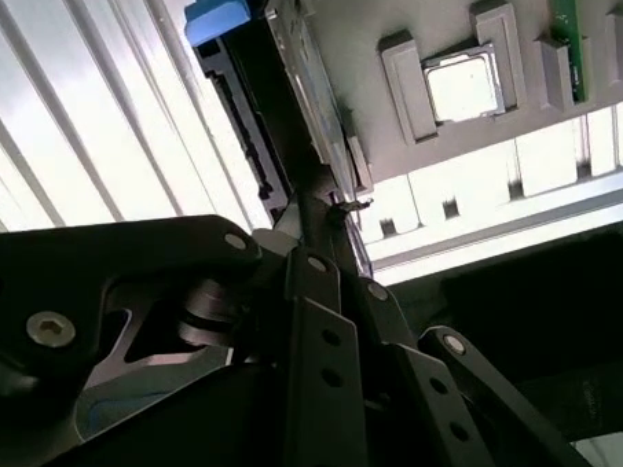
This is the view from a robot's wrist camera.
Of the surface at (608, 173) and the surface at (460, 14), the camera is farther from the surface at (608, 173).
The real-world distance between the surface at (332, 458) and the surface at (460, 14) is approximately 10 inches.
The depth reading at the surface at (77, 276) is 3 inches.
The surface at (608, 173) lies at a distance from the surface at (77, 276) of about 13 inches.
